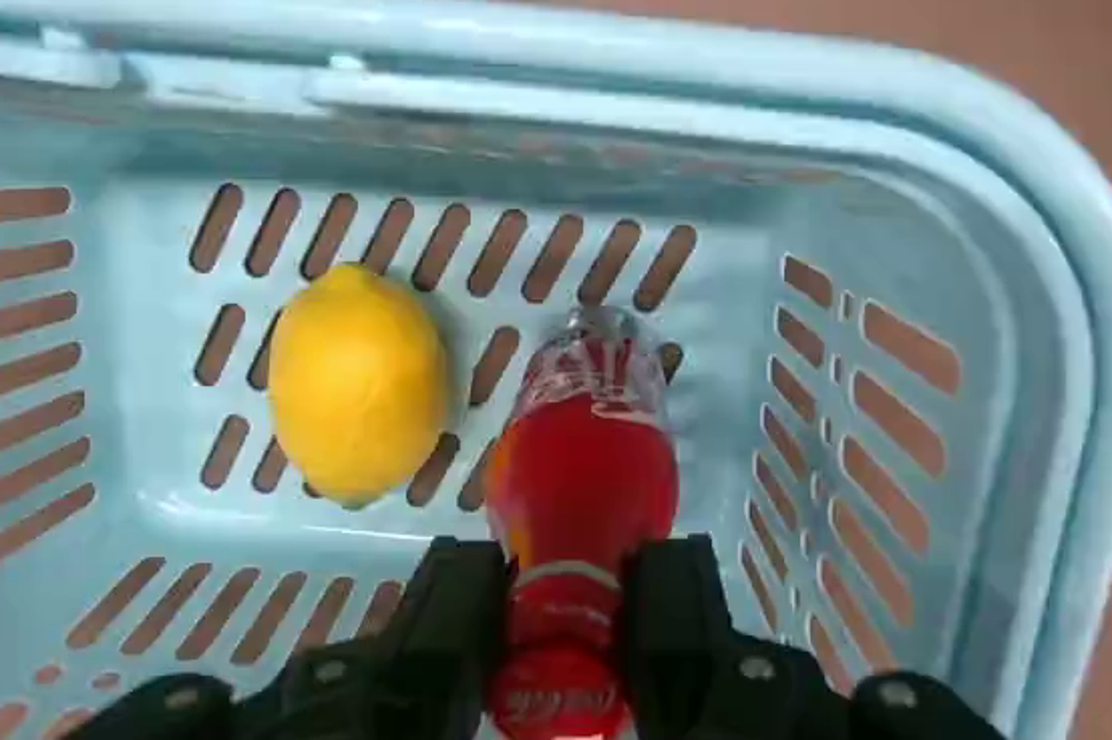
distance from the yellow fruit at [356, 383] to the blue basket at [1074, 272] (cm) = 20.7
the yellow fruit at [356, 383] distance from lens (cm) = 25.4
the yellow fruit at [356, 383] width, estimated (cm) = 6.6
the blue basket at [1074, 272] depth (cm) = 12.7
